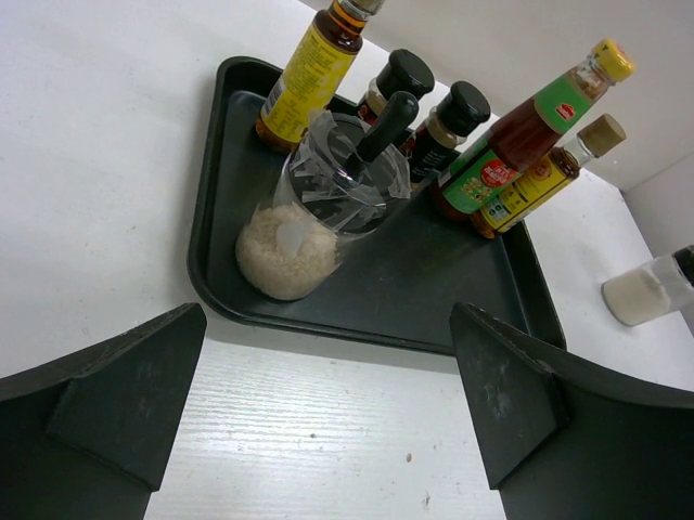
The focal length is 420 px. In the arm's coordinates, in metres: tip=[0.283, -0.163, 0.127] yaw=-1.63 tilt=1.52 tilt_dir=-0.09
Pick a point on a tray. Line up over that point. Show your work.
Tray: at (434, 284)
Going straight down, the gripper lands at: (219, 402)
Error right in the image ≈ 0.167 m
Error up in the image ≈ 0.129 m
Image right, in the arm's axes = (cos(yaw), sin(yaw)) = (cos(-1.63), sin(-1.63)) = (-0.059, -0.998)
Image up, in the arm's axes = (-sin(yaw), cos(yaw)) = (0.998, -0.059)
Move = error right * image right + error up * image up = 0.167 * (-0.059, -0.998) + 0.129 * (0.998, -0.059) = (0.119, -0.174) m
Target = tip + move = (0.283, -0.163) + (0.119, -0.174) = (0.402, -0.337) m
Distance to move = sqrt(0.119^2 + (-0.174)^2) = 0.211 m
Lined up before moving (within 0.02 m)? 0.211 >= 0.02, so no
